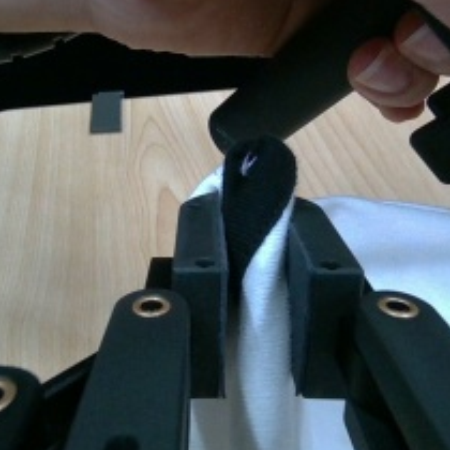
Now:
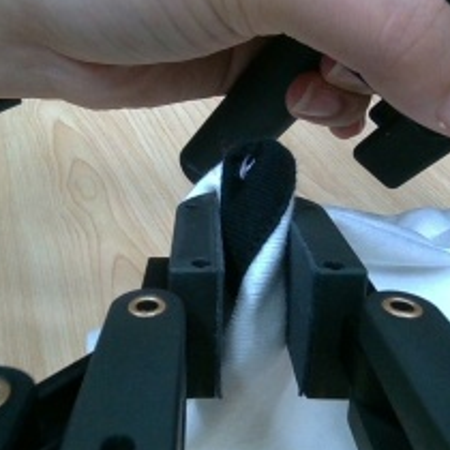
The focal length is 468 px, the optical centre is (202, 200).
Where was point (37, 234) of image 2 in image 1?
hidden
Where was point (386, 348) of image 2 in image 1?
on the gripper
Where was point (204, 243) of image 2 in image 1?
on the gripper
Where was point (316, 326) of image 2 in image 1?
on the gripper
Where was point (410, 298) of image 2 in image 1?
on the gripper
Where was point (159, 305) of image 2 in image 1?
on the gripper
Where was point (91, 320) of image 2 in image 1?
out of view
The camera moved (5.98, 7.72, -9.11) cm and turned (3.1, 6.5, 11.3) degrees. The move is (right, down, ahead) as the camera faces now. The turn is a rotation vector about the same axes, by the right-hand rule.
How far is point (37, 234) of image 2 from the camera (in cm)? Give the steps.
Same point in image 1: hidden, so can't triangulate
Depth by eye: about 27.2 cm
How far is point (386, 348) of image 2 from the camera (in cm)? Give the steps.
Same point in image 1: it moves with the camera, so can't triangulate
Depth by eye: about 6.1 cm
